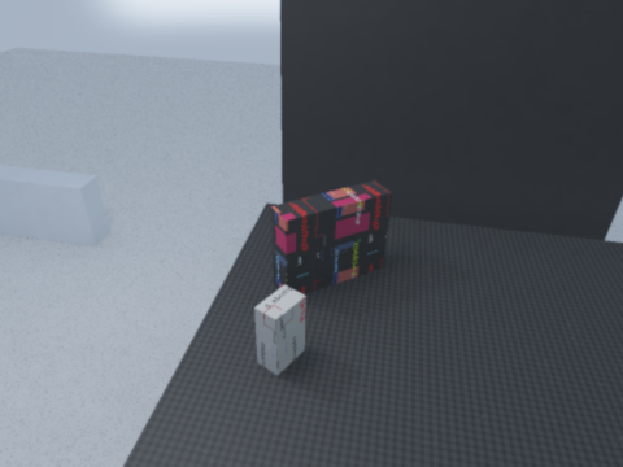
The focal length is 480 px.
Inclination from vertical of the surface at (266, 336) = 0°
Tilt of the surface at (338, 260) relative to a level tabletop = 90°
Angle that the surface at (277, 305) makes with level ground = 0°
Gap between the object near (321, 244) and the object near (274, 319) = 105 millimetres
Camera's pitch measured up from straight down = 57°
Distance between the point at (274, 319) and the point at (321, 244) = 240 millimetres
